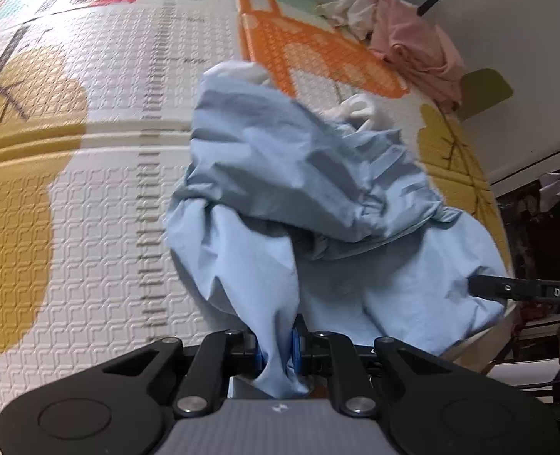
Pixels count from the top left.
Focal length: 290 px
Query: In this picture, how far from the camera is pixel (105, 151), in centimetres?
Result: Roughly 22cm from the viewpoint.
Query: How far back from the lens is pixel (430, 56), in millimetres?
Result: Approximately 480mm.
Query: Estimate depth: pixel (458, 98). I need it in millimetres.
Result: Around 547mm.
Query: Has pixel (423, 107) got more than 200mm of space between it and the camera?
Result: Yes
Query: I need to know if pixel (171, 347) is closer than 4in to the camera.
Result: Yes
